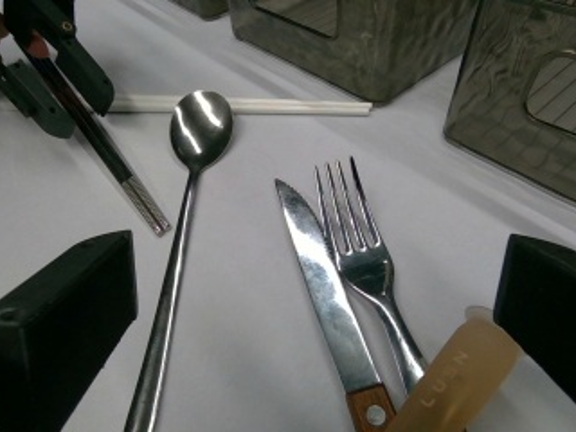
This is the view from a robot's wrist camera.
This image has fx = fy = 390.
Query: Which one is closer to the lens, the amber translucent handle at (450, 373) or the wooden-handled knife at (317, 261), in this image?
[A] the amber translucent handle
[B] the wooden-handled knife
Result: A
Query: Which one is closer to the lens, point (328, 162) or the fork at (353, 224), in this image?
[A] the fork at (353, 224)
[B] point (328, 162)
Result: A
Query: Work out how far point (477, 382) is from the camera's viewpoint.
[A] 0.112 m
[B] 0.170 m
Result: A
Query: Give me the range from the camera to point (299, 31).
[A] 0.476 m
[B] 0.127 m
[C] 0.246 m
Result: C
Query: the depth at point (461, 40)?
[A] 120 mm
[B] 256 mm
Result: B
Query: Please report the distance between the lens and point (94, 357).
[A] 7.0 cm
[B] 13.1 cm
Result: A
